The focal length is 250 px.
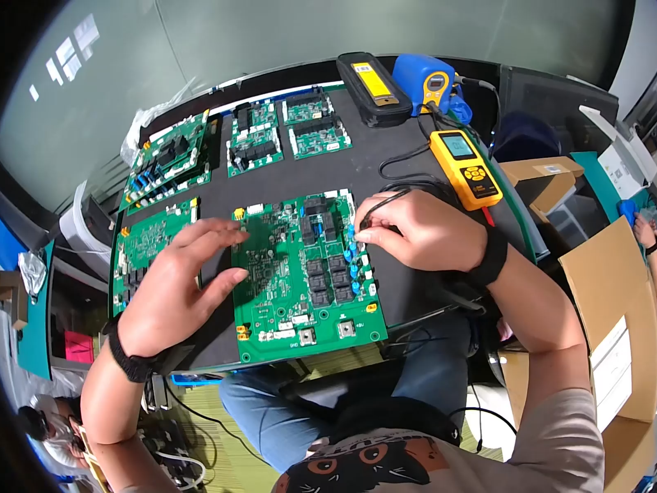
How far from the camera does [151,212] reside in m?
0.364

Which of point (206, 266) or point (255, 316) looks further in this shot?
point (206, 266)

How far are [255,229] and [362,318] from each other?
0.180 meters

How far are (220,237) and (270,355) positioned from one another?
0.470 feet

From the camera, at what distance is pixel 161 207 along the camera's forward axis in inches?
14.24

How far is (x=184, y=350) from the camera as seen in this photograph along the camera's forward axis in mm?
214

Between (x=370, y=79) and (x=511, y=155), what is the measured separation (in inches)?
15.38

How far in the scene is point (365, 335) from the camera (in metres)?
0.267

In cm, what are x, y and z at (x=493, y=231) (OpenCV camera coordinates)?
(24.3, -2.4, 31.4)

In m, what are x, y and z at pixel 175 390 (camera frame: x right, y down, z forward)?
(-0.719, 0.632, 0.845)

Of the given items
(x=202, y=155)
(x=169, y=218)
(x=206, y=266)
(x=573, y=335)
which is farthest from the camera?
(x=202, y=155)

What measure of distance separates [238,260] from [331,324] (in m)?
0.145

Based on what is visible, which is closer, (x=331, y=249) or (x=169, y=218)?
(x=331, y=249)

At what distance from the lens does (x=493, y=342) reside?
21.69 inches

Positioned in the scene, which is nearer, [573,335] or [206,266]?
[573,335]

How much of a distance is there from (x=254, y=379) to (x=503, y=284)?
0.644 meters

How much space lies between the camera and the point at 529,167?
424 mm

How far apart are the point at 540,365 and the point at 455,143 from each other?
35.3cm

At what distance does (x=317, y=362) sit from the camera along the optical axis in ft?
3.360

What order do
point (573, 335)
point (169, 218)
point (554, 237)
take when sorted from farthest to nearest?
point (554, 237) > point (169, 218) > point (573, 335)

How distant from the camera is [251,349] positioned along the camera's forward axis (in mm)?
267

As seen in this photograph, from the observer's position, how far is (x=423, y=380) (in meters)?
0.510

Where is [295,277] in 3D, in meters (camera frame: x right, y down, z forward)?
(-0.040, 0.037, 0.301)
